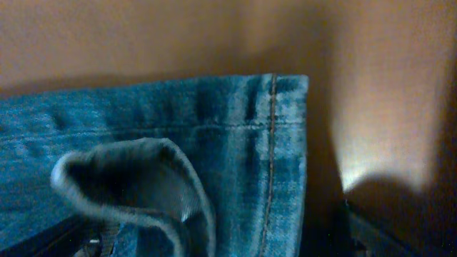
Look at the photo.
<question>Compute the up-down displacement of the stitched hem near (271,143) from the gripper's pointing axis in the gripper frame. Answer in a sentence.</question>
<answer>It's 3.2 cm up.</answer>
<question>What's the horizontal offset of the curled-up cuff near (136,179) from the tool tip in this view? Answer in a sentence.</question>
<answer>That's 3.5 cm left.</answer>
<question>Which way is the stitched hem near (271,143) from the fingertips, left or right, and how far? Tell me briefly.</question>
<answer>Close to 1.6 cm right.</answer>
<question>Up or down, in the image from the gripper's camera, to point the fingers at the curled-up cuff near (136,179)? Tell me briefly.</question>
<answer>Should be up.</answer>
